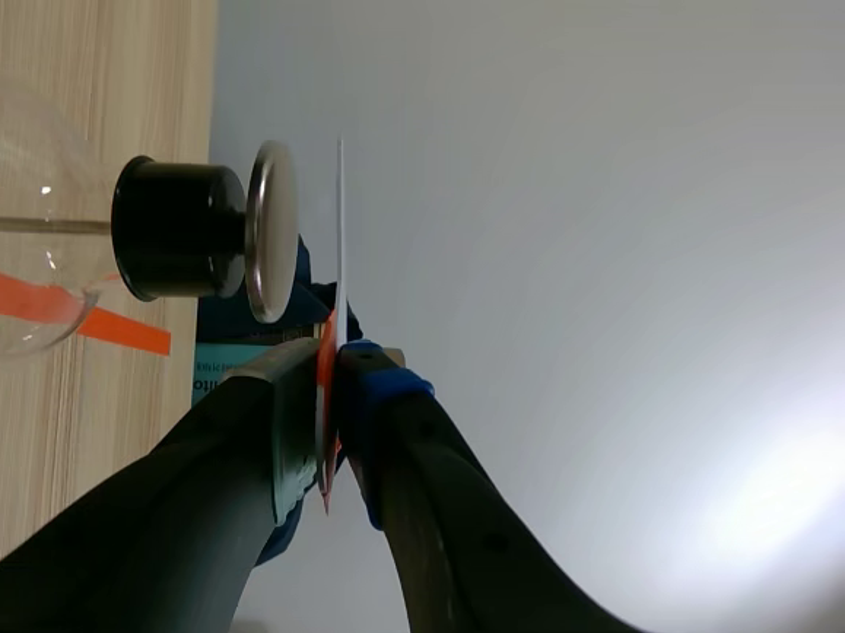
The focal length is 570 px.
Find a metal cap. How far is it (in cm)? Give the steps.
Location: (272, 226)
Edges: (268, 321), (275, 142)
Size in the image = sqrt((275 - 268)**2 + (321 - 142)**2) = 179 px
Real size ~ 4.7 cm
Depth = focal length * real size / size in the image = 570 * 4.7 / 179 = 15.0 cm
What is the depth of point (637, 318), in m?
1.196
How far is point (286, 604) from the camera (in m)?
2.004
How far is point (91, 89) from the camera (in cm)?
34.2
